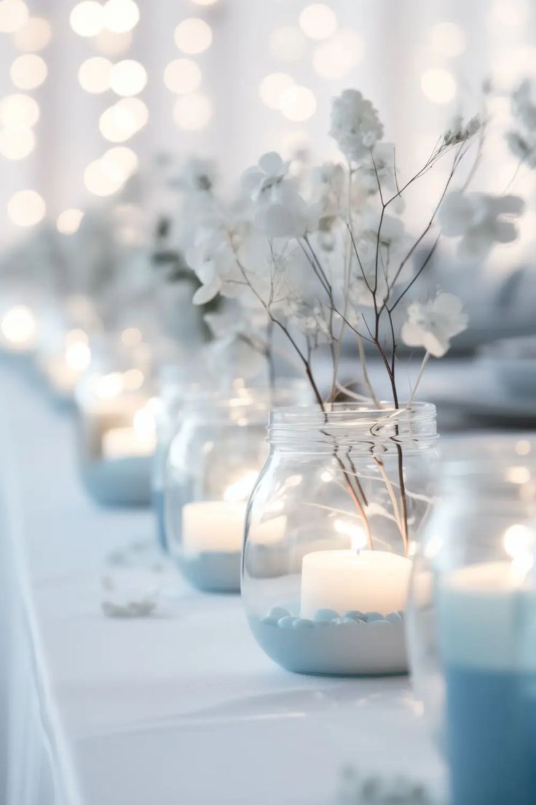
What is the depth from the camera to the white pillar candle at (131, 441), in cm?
150.1
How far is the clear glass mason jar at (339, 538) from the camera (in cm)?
88.4
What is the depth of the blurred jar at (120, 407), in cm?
153.8
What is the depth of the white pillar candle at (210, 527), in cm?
106.4
